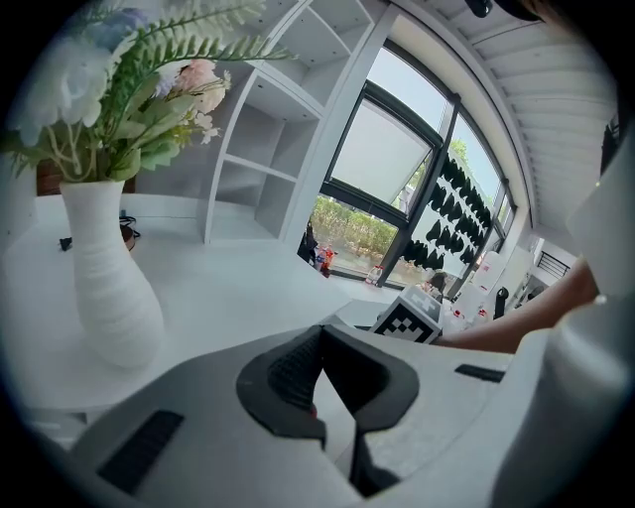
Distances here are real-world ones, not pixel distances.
How far do you reckon the spot at pixel (420, 298) is from the spot at pixel (392, 259)? Reply in plain English.
Answer: It's about 1.33 m.
I'd like to know the distance between the spot at pixel (325, 177) and the spot at pixel (422, 282). Reply in plain English.
Answer: Around 1.77 m.
what is distance between the spot at pixel (360, 274) and the spot at pixel (348, 140)
Reply in plain English.
Answer: 1.19 m or so.
what depth is the spot at pixel (360, 274) at
Reply in plain English.
Answer: It's about 1.46 m away.
Give me the range from the camera to the spot at pixel (366, 288). Reply in plain English.
Answer: That's 1.36 m.
What's the depth to the spot at pixel (420, 298)? Reply in plain English.
Answer: Close to 0.17 m.
In this picture, how far from the camera is the spot at pixel (392, 259)? Reply in plain English.
Answer: Looks like 1.37 m.
ok so the spot at pixel (422, 282) and the spot at pixel (348, 140), which one is further away from the camera in this shot
Reply in plain English.
Answer: The farther one is the spot at pixel (422, 282).
